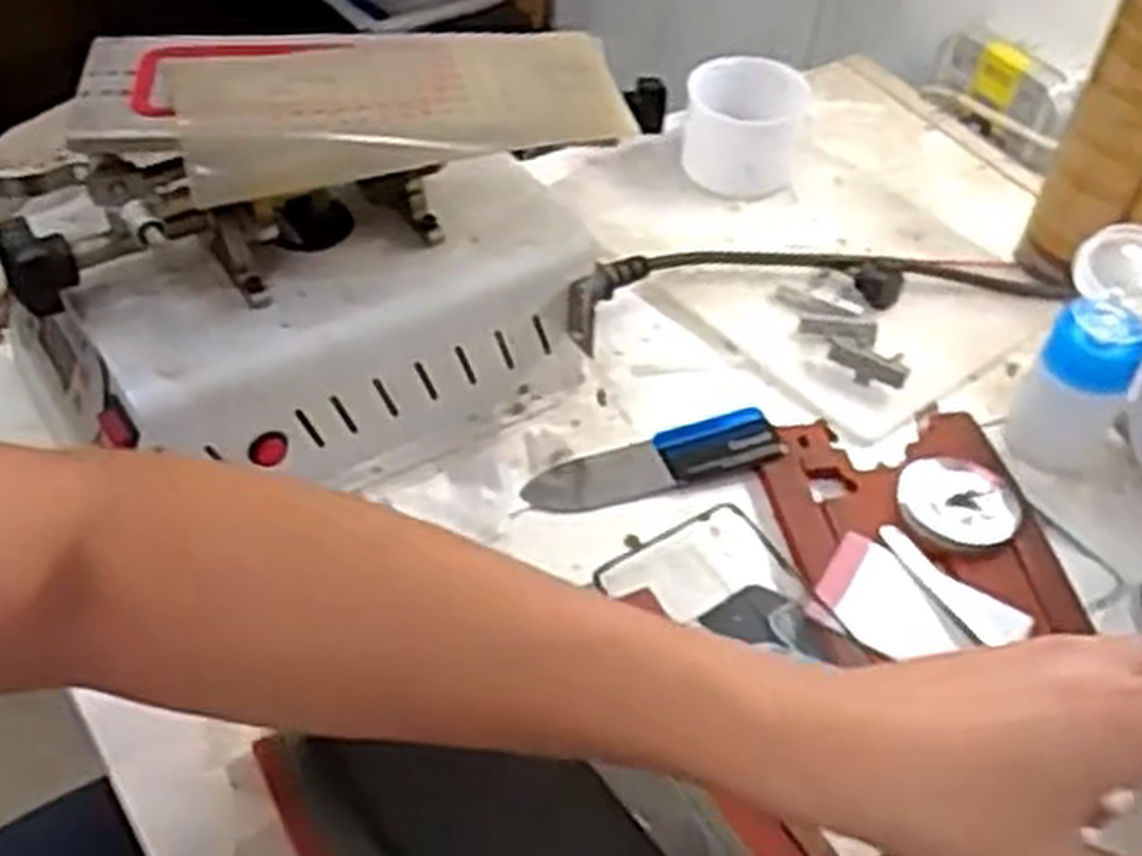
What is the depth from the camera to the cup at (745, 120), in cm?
70.9
